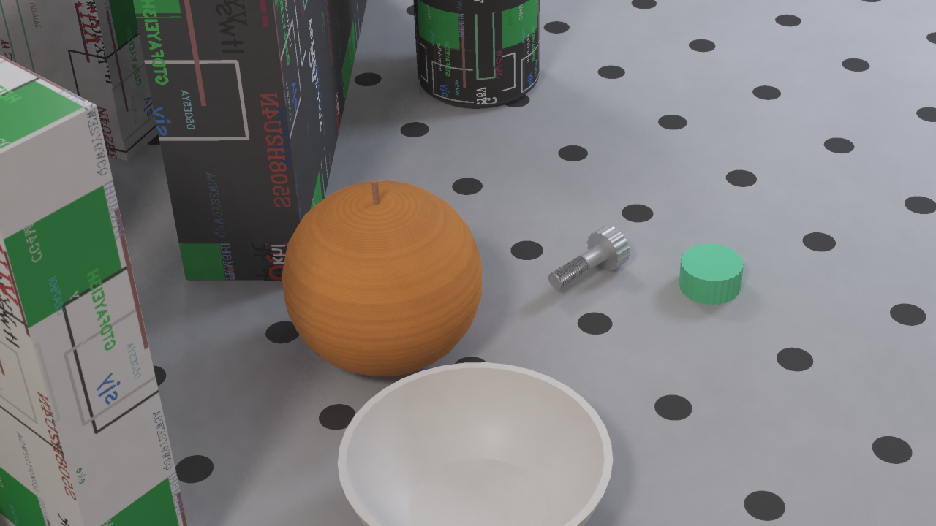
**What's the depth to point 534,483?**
52.7 cm.

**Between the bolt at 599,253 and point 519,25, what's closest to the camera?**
The bolt at 599,253.

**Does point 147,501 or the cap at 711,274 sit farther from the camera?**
The cap at 711,274.

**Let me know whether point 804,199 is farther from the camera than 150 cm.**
No.

